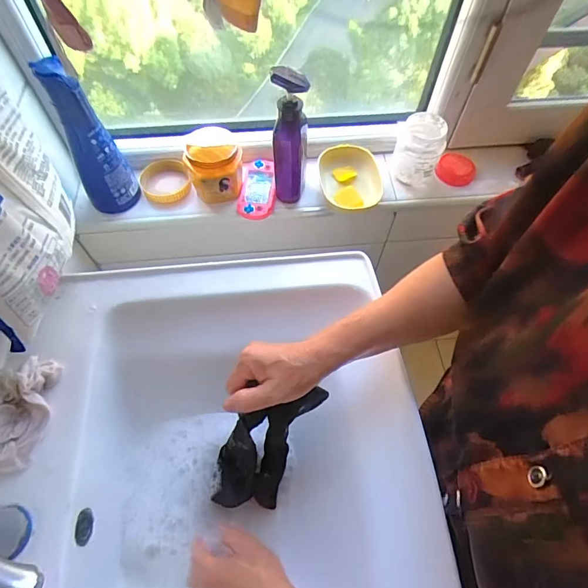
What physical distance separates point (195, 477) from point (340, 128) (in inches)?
25.71

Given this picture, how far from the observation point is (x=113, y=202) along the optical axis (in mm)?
718

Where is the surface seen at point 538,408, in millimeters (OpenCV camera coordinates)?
(154, 72, 258)

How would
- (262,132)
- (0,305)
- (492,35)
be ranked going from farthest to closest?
(262,132)
(492,35)
(0,305)

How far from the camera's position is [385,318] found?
1.353 ft

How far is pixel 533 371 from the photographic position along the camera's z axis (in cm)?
26.5

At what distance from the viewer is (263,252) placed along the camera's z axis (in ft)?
2.773

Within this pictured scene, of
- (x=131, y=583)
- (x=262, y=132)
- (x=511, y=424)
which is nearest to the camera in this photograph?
(x=511, y=424)

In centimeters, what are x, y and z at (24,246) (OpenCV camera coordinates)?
(-29.3, -5.1, 44.6)

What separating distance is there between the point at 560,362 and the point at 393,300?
185 millimetres

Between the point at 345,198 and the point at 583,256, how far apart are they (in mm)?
519

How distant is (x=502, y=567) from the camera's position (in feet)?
0.871

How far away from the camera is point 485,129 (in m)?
0.789

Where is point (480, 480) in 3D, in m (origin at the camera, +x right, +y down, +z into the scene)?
(0.132, 0.132, 0.290)

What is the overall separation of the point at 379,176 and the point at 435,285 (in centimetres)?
41.4

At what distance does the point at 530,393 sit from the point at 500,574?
11.9 cm

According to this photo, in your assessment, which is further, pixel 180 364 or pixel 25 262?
pixel 180 364

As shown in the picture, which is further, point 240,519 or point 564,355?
point 240,519

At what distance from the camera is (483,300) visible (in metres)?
0.329

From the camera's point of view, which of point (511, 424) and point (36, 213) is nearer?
point (511, 424)

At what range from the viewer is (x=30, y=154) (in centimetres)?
50.5

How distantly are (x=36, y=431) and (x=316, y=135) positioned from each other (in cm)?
65.2

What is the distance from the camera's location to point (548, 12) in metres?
0.622
